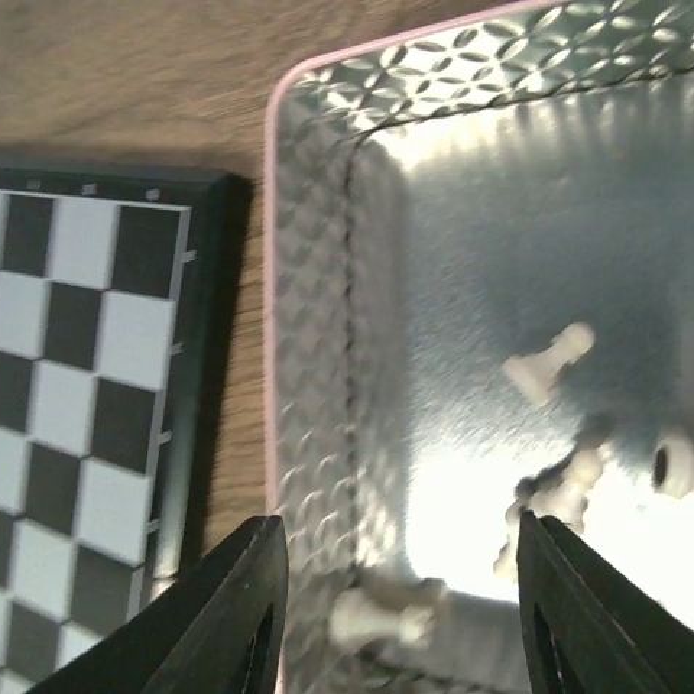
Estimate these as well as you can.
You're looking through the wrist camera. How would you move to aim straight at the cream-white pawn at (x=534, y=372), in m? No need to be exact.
Right 0.04 m, then up 0.00 m
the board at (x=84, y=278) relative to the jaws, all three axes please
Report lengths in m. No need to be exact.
Left 0.12 m, then up 0.01 m, then forward 0.13 m
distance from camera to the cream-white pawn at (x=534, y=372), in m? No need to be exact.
0.15 m
